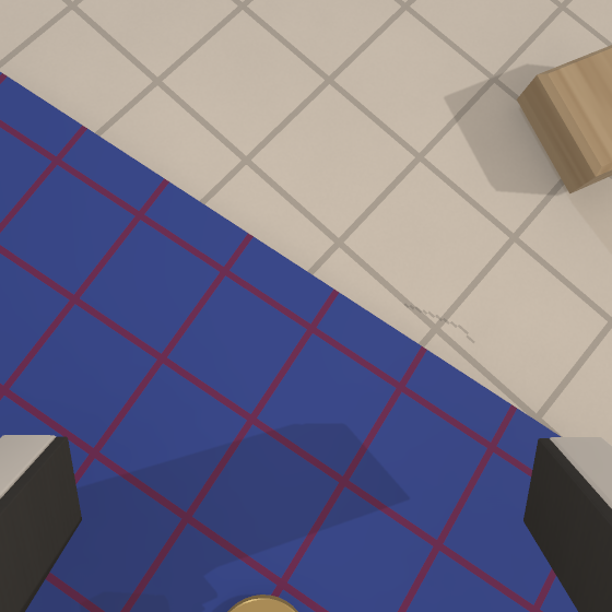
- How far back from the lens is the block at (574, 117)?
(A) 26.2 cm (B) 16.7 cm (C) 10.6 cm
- (C)
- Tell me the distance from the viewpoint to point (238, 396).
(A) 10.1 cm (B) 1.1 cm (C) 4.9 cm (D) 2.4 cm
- (A)
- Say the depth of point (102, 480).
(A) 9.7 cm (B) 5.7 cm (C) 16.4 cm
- (A)
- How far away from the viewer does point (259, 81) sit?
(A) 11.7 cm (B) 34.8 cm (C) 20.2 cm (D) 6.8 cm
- (A)
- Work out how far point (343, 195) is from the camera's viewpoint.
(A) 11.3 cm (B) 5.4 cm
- (A)
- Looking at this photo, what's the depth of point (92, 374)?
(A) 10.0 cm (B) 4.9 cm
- (A)
